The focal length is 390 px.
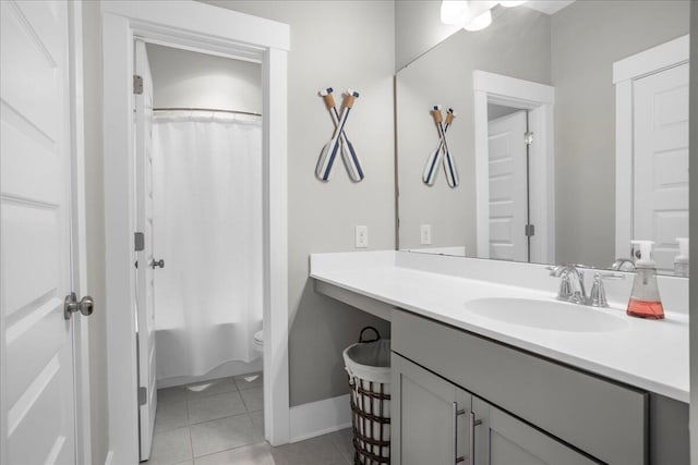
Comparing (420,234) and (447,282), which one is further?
(420,234)

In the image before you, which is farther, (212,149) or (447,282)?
(212,149)

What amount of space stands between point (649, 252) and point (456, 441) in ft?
2.60

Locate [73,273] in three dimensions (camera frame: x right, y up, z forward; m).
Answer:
(-0.85, -0.13, 1.19)

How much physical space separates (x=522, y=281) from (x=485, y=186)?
0.45 metres

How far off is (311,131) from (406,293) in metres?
1.02

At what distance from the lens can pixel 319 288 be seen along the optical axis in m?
1.97

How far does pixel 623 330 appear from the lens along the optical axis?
3.12 ft

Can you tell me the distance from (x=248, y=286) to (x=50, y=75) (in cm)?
194

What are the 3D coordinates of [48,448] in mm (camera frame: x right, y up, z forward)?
(-743, -534, 955)

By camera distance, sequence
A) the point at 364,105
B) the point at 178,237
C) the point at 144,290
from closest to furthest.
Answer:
the point at 144,290, the point at 364,105, the point at 178,237

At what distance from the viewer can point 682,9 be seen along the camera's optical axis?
106 cm

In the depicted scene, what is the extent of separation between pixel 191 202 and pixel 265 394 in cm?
141

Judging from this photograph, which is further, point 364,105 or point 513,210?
point 364,105

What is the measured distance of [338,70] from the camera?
6.70ft

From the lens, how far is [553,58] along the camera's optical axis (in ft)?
4.61

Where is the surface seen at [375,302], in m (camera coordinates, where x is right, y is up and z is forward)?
(0.10, -0.26, 1.46)

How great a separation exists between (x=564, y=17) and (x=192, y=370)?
109 inches

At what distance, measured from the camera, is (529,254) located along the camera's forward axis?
1.51 meters

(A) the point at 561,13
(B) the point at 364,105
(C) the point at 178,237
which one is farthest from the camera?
(C) the point at 178,237

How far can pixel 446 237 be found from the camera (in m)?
1.93

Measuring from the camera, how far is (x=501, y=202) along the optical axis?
1646 mm

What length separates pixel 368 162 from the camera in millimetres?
2133
